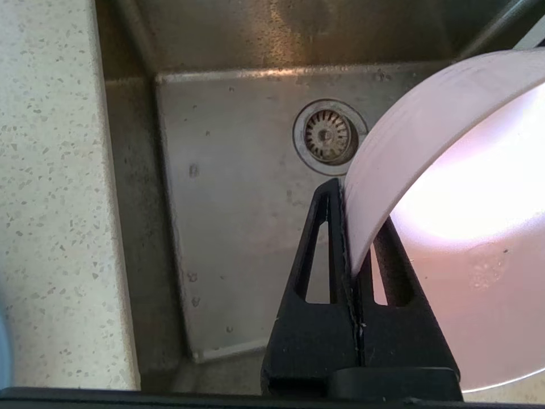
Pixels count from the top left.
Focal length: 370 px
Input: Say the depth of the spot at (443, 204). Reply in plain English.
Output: About 15.7 centimeters.
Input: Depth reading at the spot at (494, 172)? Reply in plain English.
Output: Roughly 14.8 centimeters from the viewpoint.
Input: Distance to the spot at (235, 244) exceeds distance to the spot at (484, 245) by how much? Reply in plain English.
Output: It's 33.0 centimeters farther away.
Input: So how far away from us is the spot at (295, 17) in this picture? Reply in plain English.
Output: Somewhere near 44.8 centimeters.
